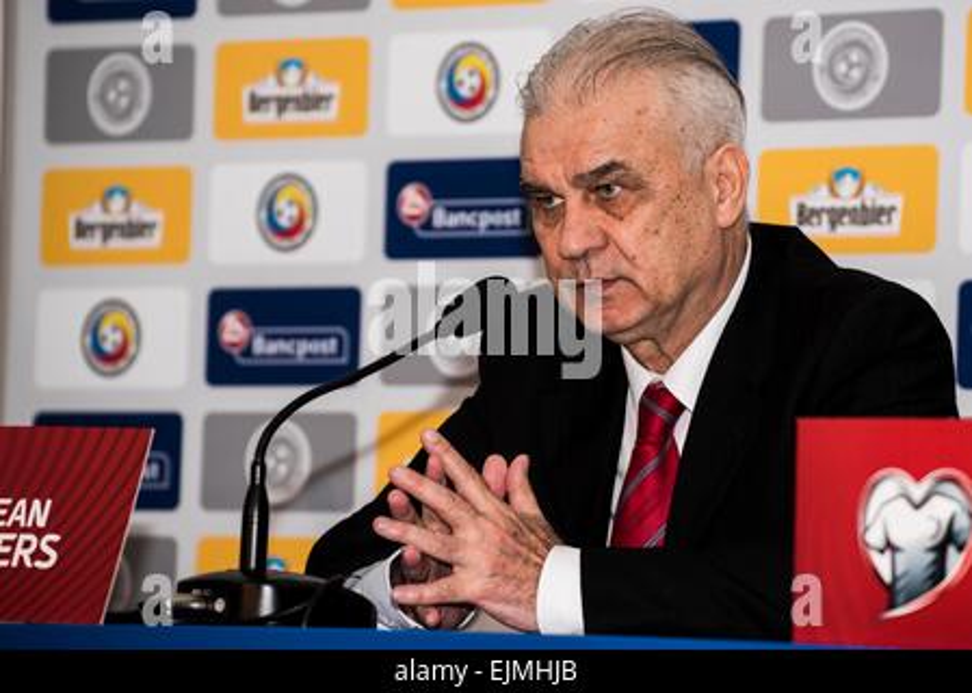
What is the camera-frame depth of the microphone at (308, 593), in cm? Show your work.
Opposite edges: (438, 323), (372, 627)
Actual span across the line of sight: about 22.3 cm
Span in the image = sqrt((438 - 372)^2 + (627 - 323)^2) = 311 px
Focal length: about 5600 px
Depth = focal length * actual span / span in the image = 5600 * 22.3 / 311 = 401.5 cm
